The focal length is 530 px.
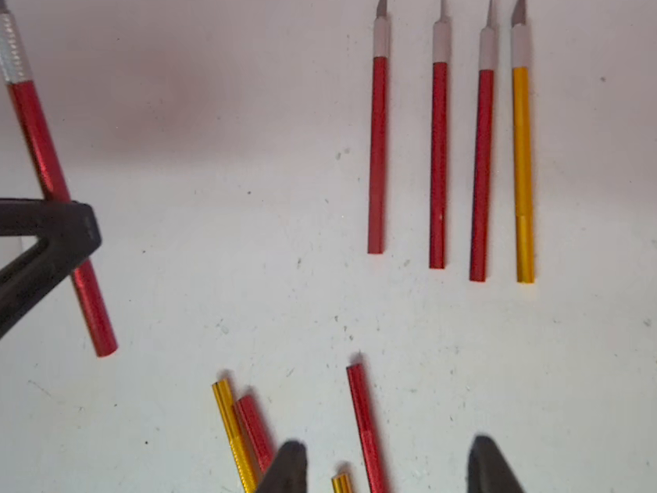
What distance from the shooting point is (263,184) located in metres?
0.292

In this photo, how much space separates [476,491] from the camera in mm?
105

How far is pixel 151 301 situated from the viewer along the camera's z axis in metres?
0.312

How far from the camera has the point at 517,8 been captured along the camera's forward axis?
0.793ft

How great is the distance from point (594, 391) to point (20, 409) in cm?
31.2

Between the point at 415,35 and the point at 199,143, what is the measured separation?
13.7 centimetres

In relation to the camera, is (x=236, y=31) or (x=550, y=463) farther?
(x=236, y=31)

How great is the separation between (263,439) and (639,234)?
19.7 cm

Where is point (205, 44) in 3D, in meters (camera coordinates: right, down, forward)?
(-0.073, -0.115, 0.315)

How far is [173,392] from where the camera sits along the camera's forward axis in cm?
30.2

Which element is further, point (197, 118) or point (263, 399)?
point (197, 118)

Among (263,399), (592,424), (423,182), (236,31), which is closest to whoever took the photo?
(592,424)

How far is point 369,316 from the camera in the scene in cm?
26.3

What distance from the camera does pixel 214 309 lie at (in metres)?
0.297

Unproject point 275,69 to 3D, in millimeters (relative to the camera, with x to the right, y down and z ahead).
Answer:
(-30, -95, 295)

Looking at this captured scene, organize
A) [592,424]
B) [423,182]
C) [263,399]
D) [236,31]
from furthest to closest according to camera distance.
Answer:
[236,31]
[263,399]
[423,182]
[592,424]

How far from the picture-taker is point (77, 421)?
0.324 metres

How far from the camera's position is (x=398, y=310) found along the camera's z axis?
0.846ft

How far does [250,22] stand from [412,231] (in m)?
0.154

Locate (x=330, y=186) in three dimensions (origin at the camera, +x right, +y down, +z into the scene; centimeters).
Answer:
(0.2, -3.1, 27.6)

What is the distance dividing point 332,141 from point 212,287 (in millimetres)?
98

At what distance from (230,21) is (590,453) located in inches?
11.11

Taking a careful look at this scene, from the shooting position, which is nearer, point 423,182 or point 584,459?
point 584,459
